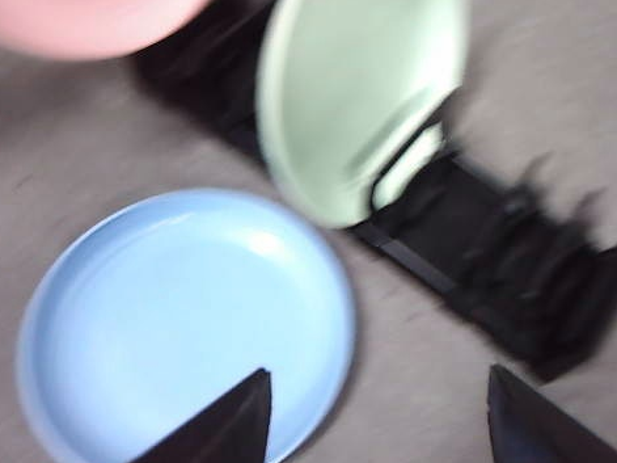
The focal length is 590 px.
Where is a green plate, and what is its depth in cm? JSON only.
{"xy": [363, 53], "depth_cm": 41.0}
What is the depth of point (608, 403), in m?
0.427
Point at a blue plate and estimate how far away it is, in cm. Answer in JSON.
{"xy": [194, 289], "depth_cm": 41.2}
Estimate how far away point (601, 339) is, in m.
0.363
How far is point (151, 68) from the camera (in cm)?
46.1
